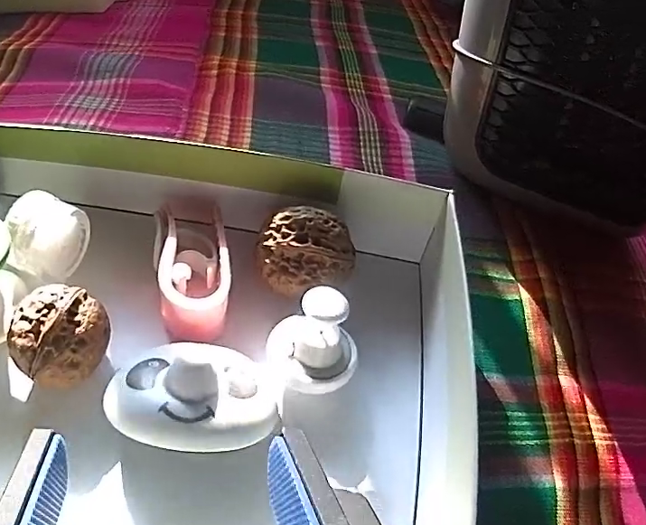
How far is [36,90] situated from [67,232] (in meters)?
0.139

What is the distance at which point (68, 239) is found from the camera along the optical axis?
0.537 ft

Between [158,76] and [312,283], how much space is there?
171 millimetres

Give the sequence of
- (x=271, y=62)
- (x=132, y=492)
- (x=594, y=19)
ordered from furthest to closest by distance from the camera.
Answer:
(x=271, y=62)
(x=594, y=19)
(x=132, y=492)

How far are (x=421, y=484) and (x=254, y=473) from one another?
0.156 feet

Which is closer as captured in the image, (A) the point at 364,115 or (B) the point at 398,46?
(A) the point at 364,115

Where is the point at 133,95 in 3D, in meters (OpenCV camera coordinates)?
(-0.091, -0.086, 0.260)

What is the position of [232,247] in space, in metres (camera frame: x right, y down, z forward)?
(-0.032, -0.005, 0.195)

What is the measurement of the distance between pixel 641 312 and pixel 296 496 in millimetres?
198

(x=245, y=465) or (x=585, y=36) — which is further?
(x=585, y=36)

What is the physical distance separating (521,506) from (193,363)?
0.108 meters

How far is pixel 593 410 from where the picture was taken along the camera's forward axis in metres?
0.181

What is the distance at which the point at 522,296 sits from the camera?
0.210m

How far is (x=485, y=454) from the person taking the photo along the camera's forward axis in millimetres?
162

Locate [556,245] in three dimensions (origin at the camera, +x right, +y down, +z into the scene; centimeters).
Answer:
(10.6, -0.9, 23.6)

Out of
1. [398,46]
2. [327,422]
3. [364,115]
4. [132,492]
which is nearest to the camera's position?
[132,492]

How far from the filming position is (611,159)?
8.38 inches

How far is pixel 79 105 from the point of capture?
24.7cm

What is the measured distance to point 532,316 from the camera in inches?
8.03

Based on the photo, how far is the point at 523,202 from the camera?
240 mm

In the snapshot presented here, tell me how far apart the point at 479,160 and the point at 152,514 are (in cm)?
18.7

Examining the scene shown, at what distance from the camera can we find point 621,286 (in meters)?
0.229

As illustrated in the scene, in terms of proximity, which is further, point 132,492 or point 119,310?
point 119,310
